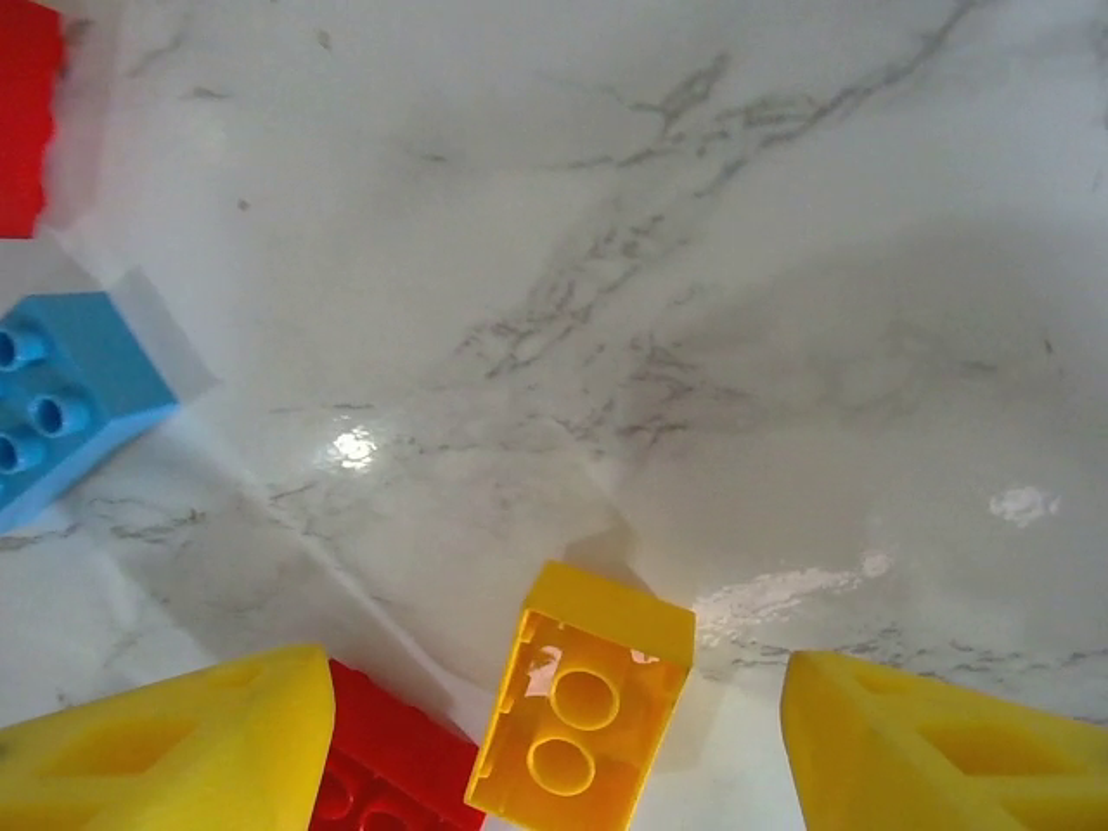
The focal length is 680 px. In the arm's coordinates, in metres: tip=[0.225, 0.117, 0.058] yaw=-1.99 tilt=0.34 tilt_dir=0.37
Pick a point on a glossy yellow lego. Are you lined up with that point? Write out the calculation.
Glossy yellow lego: pixel (586, 710)
Spot straight below the gripper: (618, 550)
Error right in the image: about -0.002 m
Error up in the image: about -0.025 m
Image right, in the arm's axes = (cos(yaw), sin(yaw)) = (cos(-1.99), sin(-1.99)) = (-0.407, -0.913)
Image up, in the arm's axes = (-sin(yaw), cos(yaw)) = (0.913, -0.407)
Move = error right * image right + error up * image up = -0.002 * (-0.407, -0.913) + (-0.025) * (0.913, -0.407) = (-0.022, 0.012) m
Target = tip + move = (0.225, 0.117) + (-0.022, 0.012) = (0.203, 0.129) m
Distance to move = sqrt((-0.022)^2 + 0.012^2) = 0.025 m
Lined up (within 0.02 m)? 0.025 >= 0.02, so no
